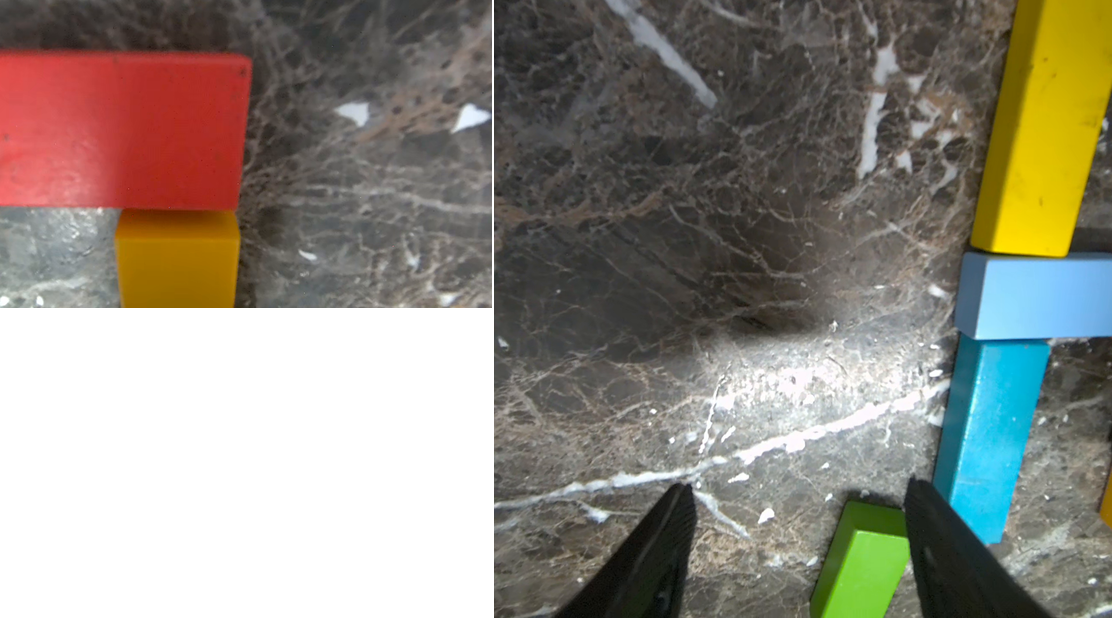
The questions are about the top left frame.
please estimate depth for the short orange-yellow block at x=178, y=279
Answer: Roughly 6.7 cm from the viewpoint.
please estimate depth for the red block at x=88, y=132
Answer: Roughly 5.0 cm from the viewpoint.
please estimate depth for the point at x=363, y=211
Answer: Roughly 8.8 cm from the viewpoint.
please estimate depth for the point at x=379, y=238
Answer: Roughly 9.3 cm from the viewpoint.
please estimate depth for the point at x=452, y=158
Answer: Roughly 8.6 cm from the viewpoint.
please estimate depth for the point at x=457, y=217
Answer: Roughly 9.4 cm from the viewpoint.
